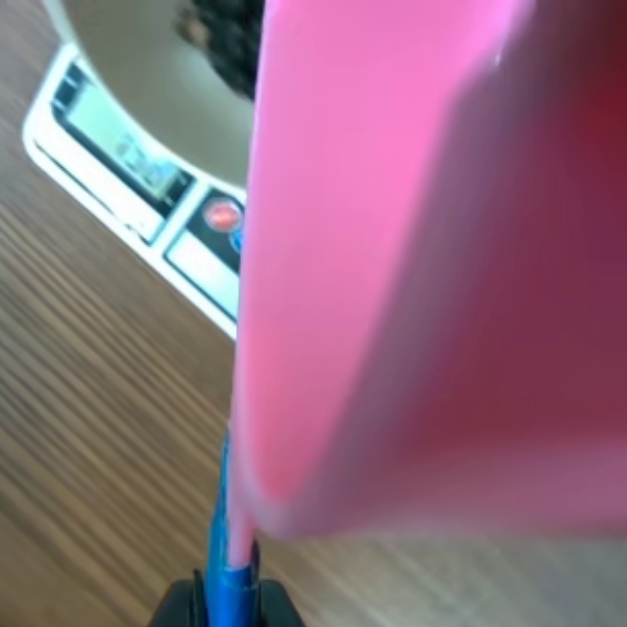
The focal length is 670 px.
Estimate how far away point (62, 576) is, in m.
0.367
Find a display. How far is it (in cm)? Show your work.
Position in the image: (128, 155)
Edge pixels: (76, 98), (172, 184)
Apparent size = √((172 - 76)² + (184 - 98)²) = 129 px
True size ≈ 5.2 cm
Distance = focal length · true size / apparent size = 670 · 5.2 / 129 = 27.0 cm
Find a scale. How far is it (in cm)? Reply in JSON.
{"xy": [169, 212], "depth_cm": 26.8}
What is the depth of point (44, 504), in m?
0.354
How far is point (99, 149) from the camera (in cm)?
26.8
